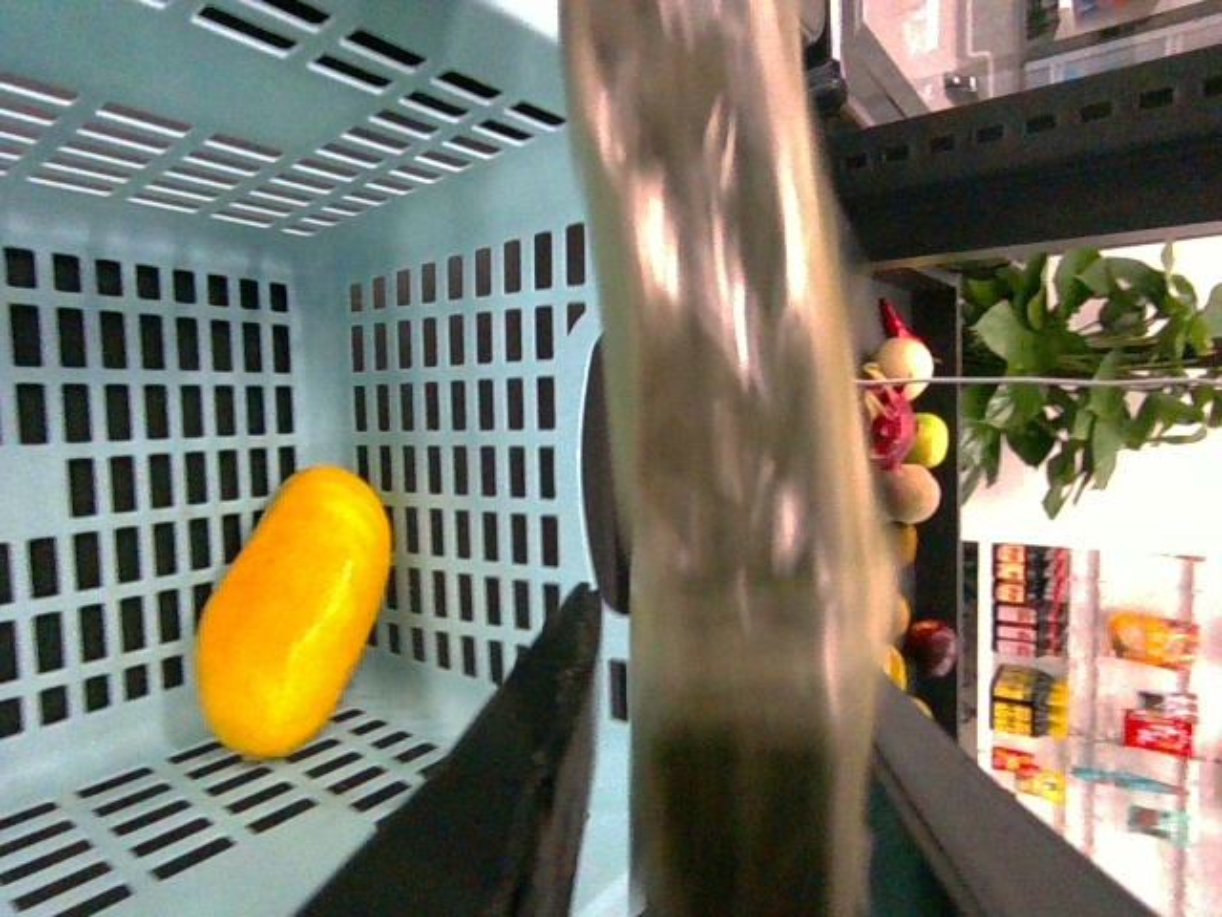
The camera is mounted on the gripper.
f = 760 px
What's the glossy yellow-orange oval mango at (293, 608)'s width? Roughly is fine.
roughly 6 cm

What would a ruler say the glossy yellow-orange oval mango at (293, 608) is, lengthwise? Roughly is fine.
I'd say 11 cm.

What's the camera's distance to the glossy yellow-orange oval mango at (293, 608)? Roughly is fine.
The depth is 29 cm.

